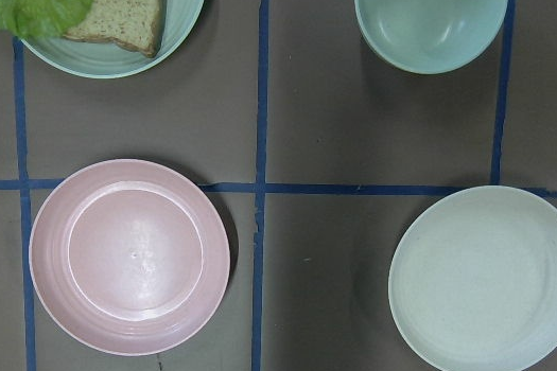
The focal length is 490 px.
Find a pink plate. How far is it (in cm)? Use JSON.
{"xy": [128, 248], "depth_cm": 51.3}
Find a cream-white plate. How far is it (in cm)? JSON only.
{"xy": [487, 281], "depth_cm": 51.6}
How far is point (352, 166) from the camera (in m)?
0.51
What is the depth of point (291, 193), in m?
0.51
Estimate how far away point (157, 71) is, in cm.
49.2
